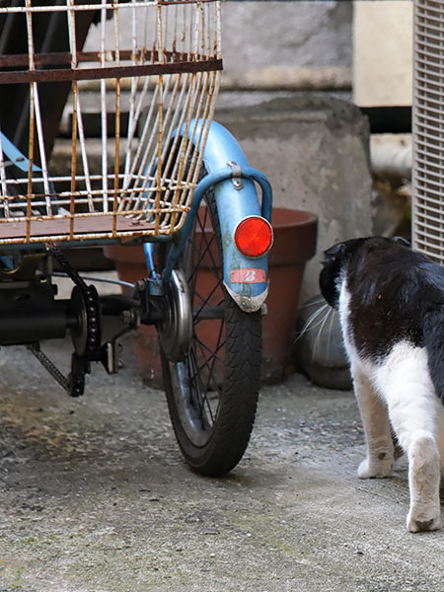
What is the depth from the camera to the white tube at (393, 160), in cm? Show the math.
Edge pixels: (370, 160), (412, 160)
Physical span across the view ≈ 24.3 cm
Span in the image = 412 - 370 = 42 px
Focal length ≈ 2450 px
Distance = focal length · physical span / span in the image = 2450 · 24.3 / 42 = 1417.5 cm
